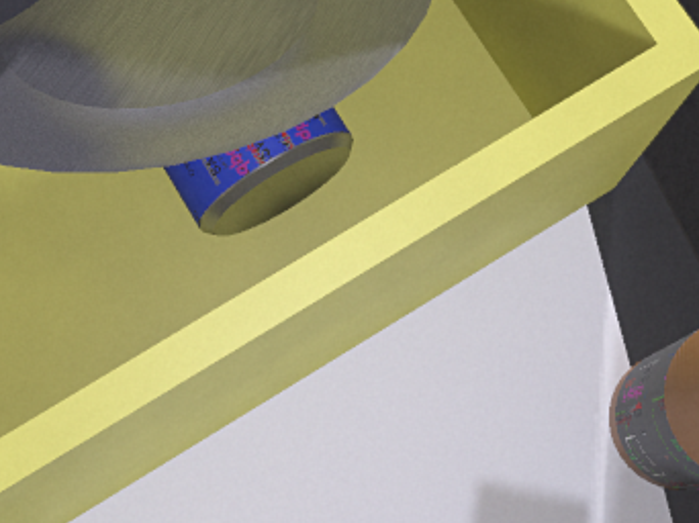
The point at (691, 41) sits 412mm from the camera.
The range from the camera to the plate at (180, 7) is 482mm.
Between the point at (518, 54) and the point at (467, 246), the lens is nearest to the point at (467, 246).
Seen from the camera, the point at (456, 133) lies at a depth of 580mm.
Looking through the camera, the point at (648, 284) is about 569mm away.
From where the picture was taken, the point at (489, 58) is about 586mm away.
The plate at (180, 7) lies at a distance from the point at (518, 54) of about 151mm.
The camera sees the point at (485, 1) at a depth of 548mm.
